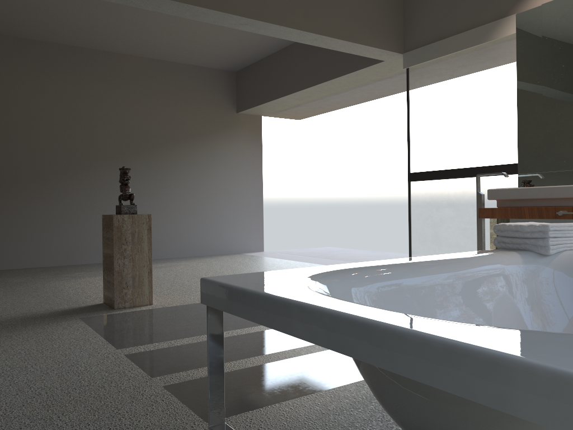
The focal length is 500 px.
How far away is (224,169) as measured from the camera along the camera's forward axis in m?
8.07

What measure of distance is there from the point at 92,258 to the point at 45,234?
2.24 ft

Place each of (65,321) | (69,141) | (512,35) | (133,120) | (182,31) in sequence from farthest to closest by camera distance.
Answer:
(512,35)
(133,120)
(69,141)
(182,31)
(65,321)

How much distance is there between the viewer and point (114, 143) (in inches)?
280

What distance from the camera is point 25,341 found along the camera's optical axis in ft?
9.11

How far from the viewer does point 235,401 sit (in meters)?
1.87

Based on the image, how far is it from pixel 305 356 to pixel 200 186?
18.7 feet

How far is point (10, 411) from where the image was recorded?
181 centimetres

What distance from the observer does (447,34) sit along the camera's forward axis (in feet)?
15.4

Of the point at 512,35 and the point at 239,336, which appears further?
the point at 512,35

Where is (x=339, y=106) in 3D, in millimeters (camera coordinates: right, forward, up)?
(824, 7734, 1619)

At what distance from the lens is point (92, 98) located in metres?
6.93

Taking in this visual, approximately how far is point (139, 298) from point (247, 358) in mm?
1638

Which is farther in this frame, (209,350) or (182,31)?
(182,31)

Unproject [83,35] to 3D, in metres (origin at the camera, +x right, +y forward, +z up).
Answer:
(-2.62, 6.41, 2.25)

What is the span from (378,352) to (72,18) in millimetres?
6134

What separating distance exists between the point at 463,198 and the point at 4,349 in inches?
240

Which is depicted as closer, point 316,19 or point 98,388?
point 98,388

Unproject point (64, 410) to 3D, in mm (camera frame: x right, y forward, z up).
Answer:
(-807, 1805, -729)

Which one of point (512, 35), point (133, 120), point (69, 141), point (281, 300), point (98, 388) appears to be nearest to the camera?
point (281, 300)

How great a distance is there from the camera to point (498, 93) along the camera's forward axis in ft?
22.4

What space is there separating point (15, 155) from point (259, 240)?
3852 mm

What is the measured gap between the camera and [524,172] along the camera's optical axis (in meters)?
4.09
